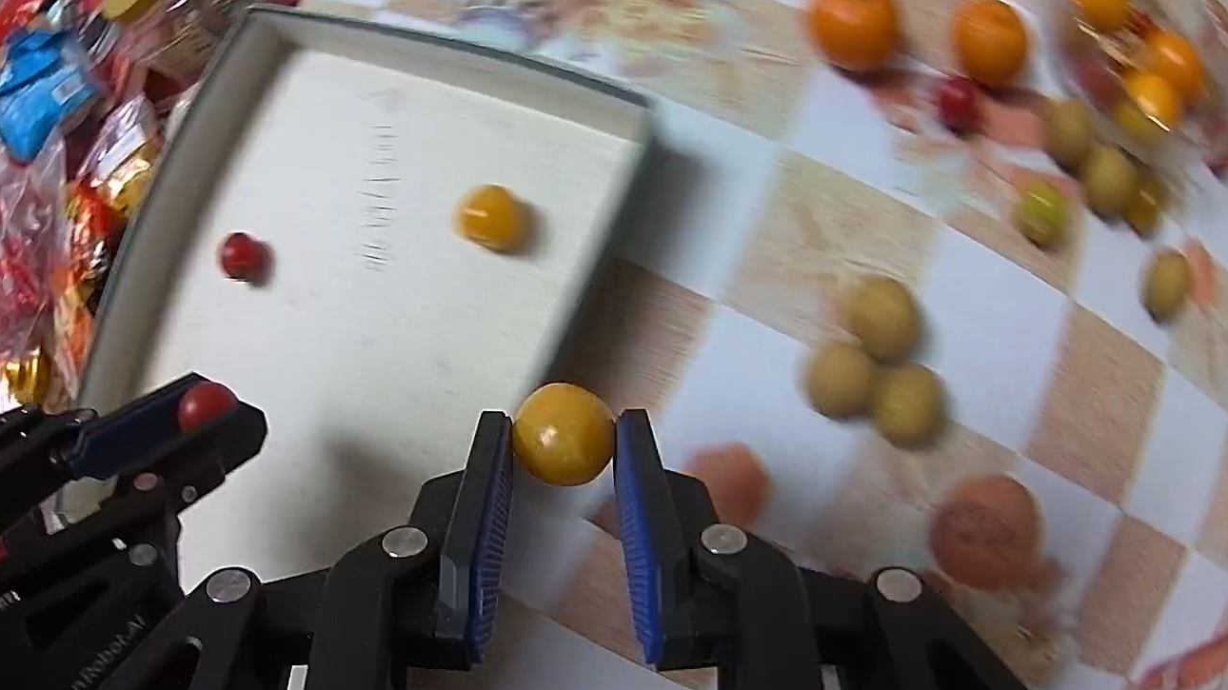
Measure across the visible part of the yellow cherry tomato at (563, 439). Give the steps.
Physical size ~ 2.2 cm
Edge pixels: (563, 383), (563, 487)
Size in the image = 487 - 383 = 104 px
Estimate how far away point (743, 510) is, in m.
0.181
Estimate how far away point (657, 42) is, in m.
0.223
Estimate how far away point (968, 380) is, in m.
0.170
